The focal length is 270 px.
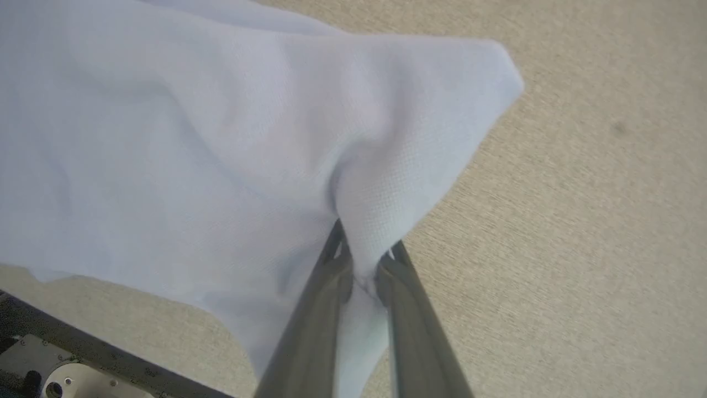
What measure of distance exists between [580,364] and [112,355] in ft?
1.016

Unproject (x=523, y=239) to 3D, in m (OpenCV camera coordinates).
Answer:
(0.108, 0.027, 0.173)

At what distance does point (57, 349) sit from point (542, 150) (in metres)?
0.330

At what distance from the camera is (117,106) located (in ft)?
0.447

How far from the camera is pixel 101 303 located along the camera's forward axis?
0.152 m

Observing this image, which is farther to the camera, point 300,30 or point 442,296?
point 442,296

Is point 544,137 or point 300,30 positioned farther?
point 544,137

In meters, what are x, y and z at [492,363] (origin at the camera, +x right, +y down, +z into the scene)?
(0.092, 0.110, 0.178)

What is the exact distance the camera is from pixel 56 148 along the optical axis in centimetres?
13.2

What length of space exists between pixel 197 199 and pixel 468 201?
0.154 metres

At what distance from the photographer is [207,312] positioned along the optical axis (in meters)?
0.154

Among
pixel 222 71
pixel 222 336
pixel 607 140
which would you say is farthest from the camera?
pixel 607 140

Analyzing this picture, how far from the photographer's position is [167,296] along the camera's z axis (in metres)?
0.150

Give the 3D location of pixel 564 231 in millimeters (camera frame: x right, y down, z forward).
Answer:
(138, 22, 176)

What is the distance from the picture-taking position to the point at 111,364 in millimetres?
159

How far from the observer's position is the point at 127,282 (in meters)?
0.151

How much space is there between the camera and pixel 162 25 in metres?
0.129

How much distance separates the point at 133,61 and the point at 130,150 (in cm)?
4.4

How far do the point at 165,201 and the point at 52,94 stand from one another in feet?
0.238

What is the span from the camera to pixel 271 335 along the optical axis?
0.141 m

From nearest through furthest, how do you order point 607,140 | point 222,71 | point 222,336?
point 222,71, point 222,336, point 607,140

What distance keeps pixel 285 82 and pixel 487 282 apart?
6.57 inches

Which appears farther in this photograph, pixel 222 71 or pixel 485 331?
pixel 485 331
